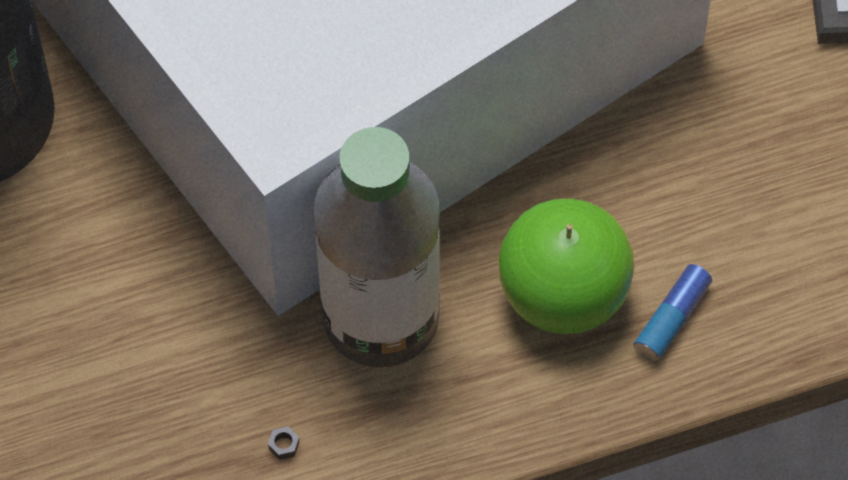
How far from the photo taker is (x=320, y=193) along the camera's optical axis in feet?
4.190

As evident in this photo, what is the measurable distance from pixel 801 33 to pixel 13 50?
39.8 cm

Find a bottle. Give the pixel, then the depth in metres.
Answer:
[378,251], 1.262 metres

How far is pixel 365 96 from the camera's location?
56.17 inches

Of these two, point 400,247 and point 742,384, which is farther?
point 742,384

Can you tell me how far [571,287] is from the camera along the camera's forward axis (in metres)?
1.322

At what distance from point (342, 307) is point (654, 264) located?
0.165 metres

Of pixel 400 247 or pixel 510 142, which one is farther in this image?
pixel 510 142

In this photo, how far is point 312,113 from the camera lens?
142.2 cm

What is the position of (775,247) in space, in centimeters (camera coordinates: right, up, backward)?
(17.0, -0.4, -138.9)

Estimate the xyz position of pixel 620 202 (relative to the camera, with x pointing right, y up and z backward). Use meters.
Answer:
(0.096, 0.018, -1.401)

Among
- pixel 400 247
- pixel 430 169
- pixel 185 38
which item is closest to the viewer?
pixel 400 247

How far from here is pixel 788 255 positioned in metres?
1.387

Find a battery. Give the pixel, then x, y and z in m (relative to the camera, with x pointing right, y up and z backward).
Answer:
(673,312), at (0.118, -0.034, -1.357)

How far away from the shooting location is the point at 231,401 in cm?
135.3

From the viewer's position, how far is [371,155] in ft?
4.064

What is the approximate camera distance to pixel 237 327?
4.497 feet

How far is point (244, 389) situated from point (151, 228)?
0.324ft

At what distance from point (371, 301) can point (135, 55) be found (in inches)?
6.34
